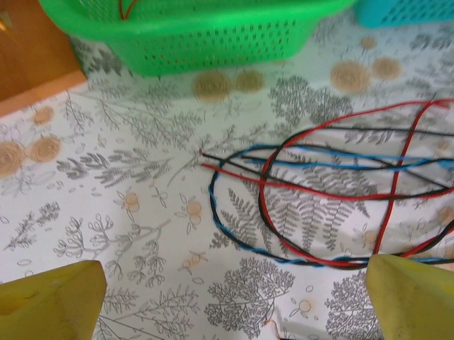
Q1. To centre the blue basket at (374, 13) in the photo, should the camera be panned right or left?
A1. right

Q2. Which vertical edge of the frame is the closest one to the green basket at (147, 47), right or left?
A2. left

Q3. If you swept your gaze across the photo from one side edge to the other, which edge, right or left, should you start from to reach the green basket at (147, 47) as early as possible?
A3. left

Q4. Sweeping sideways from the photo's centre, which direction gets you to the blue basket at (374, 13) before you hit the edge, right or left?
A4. right

